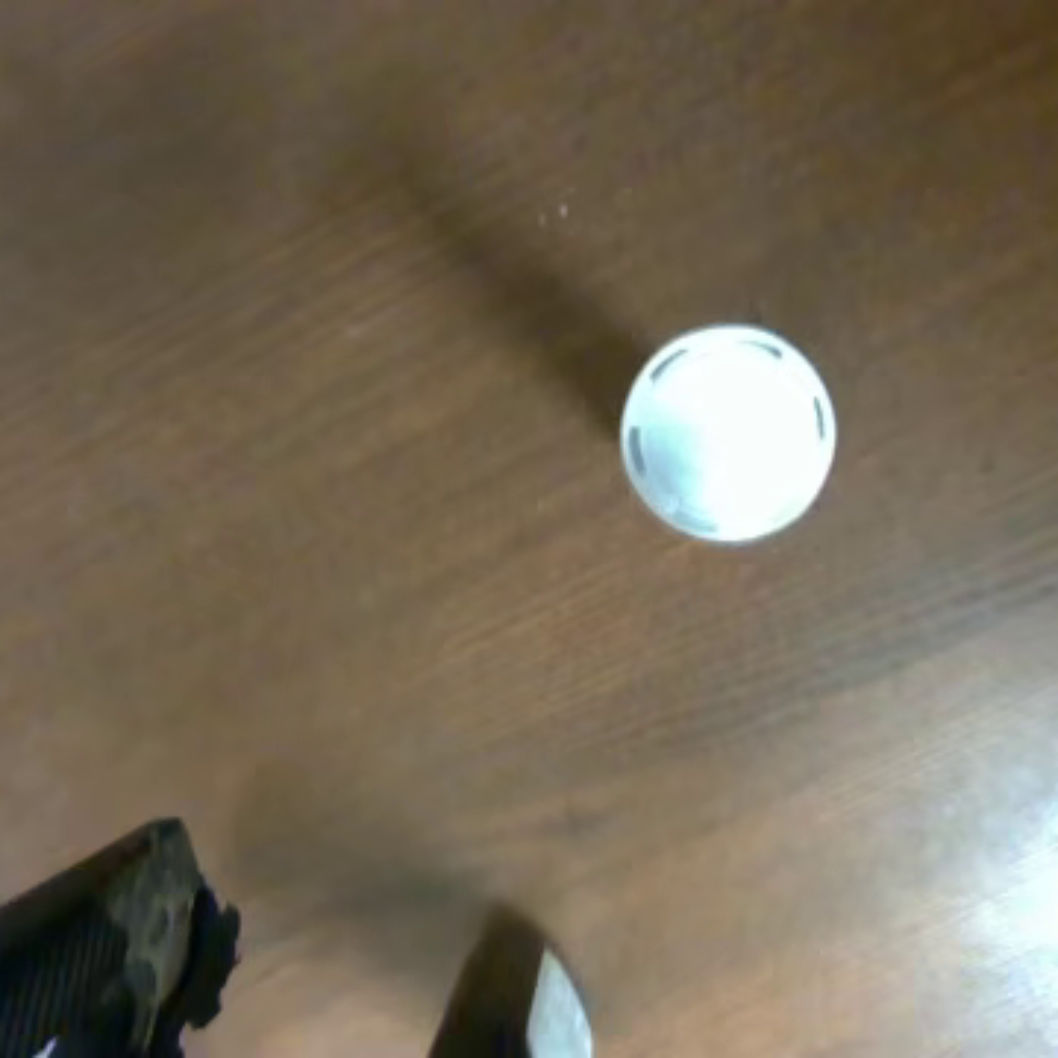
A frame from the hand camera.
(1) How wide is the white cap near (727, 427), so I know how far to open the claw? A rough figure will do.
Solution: 0.03 m.
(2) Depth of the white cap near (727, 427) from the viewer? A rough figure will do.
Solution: 0.15 m.
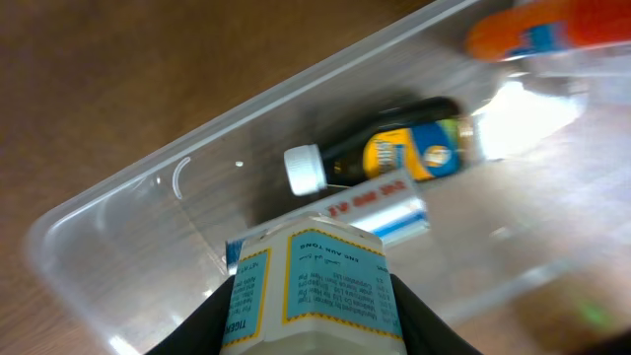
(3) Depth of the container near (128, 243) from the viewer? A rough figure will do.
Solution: 0.23 m.
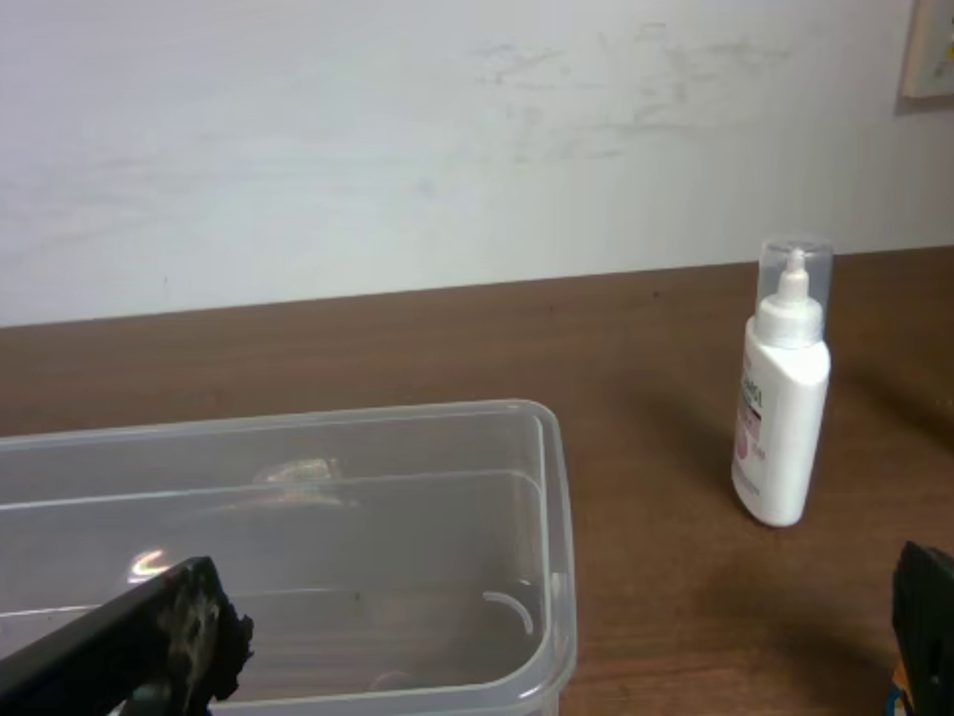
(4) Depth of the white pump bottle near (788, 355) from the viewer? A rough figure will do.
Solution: 0.28 m.
